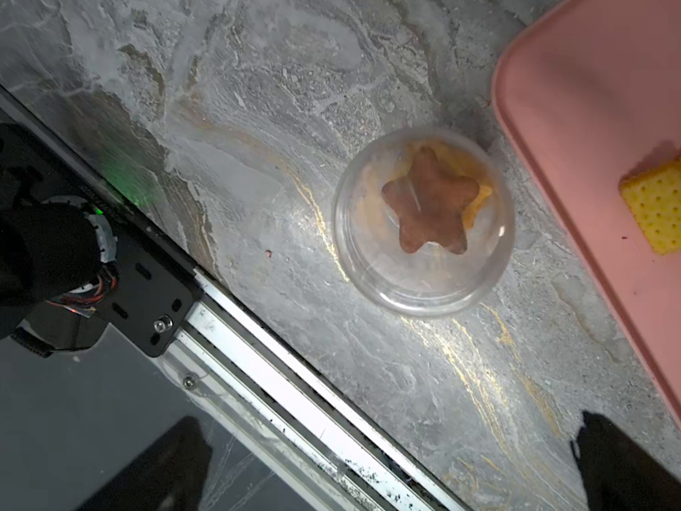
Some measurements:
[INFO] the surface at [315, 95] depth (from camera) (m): 0.258
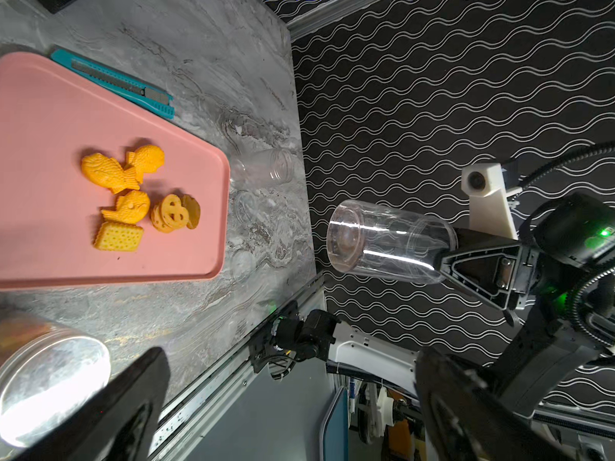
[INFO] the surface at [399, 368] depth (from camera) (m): 0.494
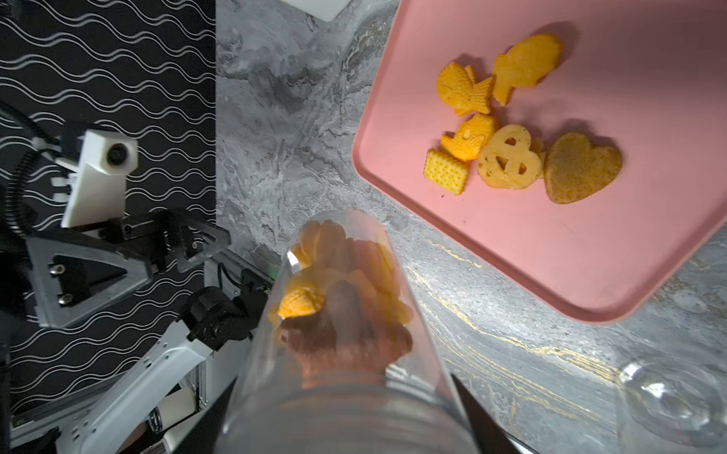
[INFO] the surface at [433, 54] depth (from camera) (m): 0.306
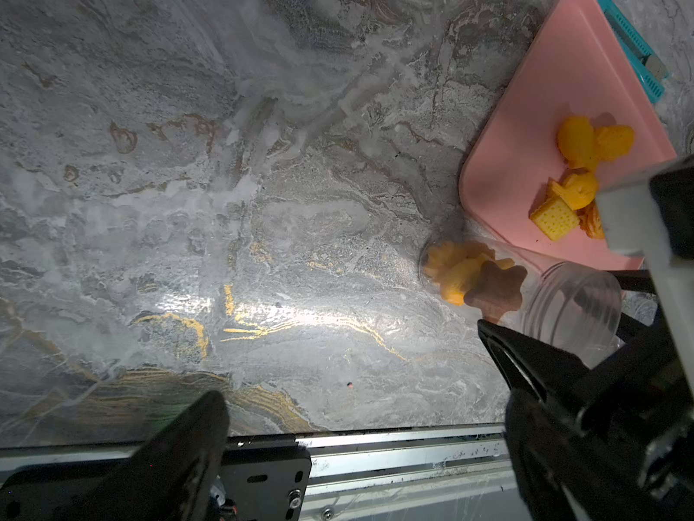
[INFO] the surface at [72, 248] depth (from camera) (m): 0.189
